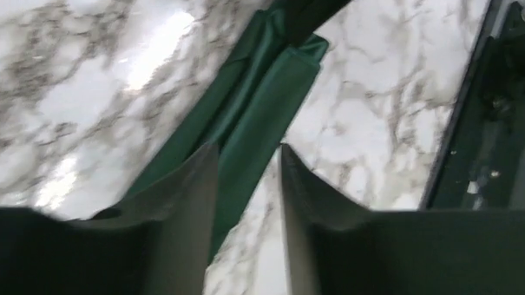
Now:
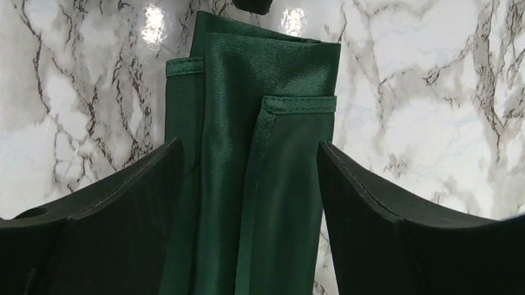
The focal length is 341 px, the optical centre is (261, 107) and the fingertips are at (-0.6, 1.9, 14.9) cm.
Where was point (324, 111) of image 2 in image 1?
[314, 67]
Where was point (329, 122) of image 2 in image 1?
[316, 75]
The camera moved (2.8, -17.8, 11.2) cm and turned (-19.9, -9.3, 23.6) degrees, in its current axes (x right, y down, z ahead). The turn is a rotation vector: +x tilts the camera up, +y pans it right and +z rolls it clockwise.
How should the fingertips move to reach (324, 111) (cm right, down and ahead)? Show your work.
In image 1: (314, 67)
Lens distortion: small
Corrected for the turn = (314, 67) rotated by (19.9, 9.3, -23.6) degrees = (331, -99)
Disparity in y = -99 - 111 = -210 px
Pixels from centre = -99 - 107 = -206 px
Depth = (focal length * move down - pixels from centre * move ahead) / disparity = (341 * (-17.8) - (-206) * 11.2) / (-210) = (-6069.8 - (-2307.2)) / (-210) = -3762.6 / (-210) = 17.9 cm
Right of the camera = (x - centre x) * depth / focal length = (324 - 261) * 17.9 / 341 = 3.3 cm
Down from the camera = (y - centre y) * depth / focal length = (111 - 107) * 17.9 / 341 = 0.2 cm
Offset = (right, down, depth) - fingertips = (3.3, 0.2, 17.9) - (-0.6, 1.9, 14.9) = (3.9, -1.7, 3.0) cm
Between the fingers? no
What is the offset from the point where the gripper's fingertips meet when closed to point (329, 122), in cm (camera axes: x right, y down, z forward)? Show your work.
In image 1: (316, 75)
Lens distortion: small
Corrected for the turn = (316, 75) rotated by (19.9, 9.3, -23.6) degrees = (336, -91)
Disparity in y = -91 - 122 = -213 px
Pixels from centre = -91 - 107 = -198 px
Depth = (focal length * move down - pixels from centre * move ahead) / disparity = (341 * (-17.8) - (-198) * 11.2) / (-213) = (-6069.8 - (-2217.6)) / (-213) = -3852.2 / (-213) = 18.1 cm
Right of the camera = (x - centre x) * depth / focal length = (329 - 261) * 18.1 / 341 = 3.6 cm
Down from the camera = (y - centre y) * depth / focal length = (122 - 107) * 18.1 / 341 = 0.8 cm
Offset = (right, down, depth) - fingertips = (3.6, 0.8, 18.1) - (-0.6, 1.9, 14.9) = (4.2, -1.1, 3.2) cm
Between the fingers? no
